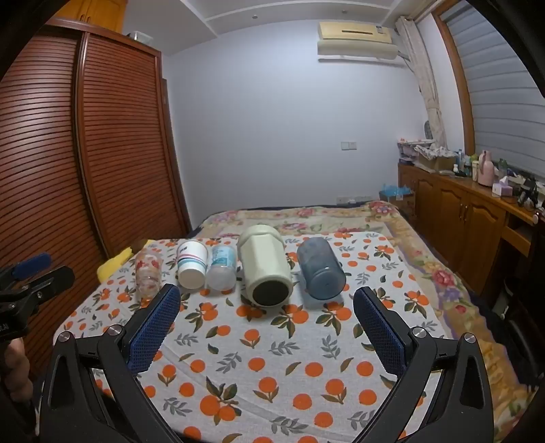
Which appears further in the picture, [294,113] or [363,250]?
[294,113]

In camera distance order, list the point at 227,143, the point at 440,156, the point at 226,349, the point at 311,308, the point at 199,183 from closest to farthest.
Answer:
the point at 226,349 → the point at 311,308 → the point at 440,156 → the point at 227,143 → the point at 199,183

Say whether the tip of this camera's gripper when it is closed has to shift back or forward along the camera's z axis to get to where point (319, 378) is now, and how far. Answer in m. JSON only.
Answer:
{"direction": "forward", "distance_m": 0.059}

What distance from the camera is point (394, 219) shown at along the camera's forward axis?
111.3 cm

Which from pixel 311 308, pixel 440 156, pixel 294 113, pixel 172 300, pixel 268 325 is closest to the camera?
pixel 172 300

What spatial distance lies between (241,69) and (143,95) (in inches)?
53.63

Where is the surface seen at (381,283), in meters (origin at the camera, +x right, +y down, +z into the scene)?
(0.203, 0.101, 0.321)

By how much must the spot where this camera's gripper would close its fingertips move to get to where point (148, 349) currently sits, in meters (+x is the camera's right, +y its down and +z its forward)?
(-0.051, 0.016, -0.062)

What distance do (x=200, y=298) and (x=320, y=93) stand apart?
2.278m

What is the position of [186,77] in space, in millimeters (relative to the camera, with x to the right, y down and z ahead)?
(-975, -1805, 1951)

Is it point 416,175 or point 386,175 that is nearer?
point 416,175

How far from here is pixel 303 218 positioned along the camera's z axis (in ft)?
4.588

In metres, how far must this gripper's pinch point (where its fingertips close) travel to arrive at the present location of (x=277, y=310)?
0.203

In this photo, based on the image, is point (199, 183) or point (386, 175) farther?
point (199, 183)

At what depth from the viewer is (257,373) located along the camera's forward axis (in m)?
0.206

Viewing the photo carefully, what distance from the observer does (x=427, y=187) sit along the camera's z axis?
4.660 ft

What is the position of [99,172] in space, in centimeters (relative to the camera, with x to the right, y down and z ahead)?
(-79.7, -25.7, 74.3)

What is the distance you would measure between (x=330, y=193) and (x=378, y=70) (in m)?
1.636

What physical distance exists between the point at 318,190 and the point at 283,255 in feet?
6.818

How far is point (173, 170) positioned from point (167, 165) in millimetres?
72

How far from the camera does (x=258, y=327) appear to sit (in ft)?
0.914

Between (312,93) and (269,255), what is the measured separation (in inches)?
86.19

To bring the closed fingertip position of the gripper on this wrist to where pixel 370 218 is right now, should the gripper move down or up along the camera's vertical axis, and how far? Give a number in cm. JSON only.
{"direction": "up", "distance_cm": 8.2}

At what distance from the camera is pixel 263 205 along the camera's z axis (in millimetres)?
2456

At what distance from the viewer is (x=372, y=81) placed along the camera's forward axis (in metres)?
1.697

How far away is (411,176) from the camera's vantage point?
67.37 inches

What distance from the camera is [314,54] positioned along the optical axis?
1.683 meters
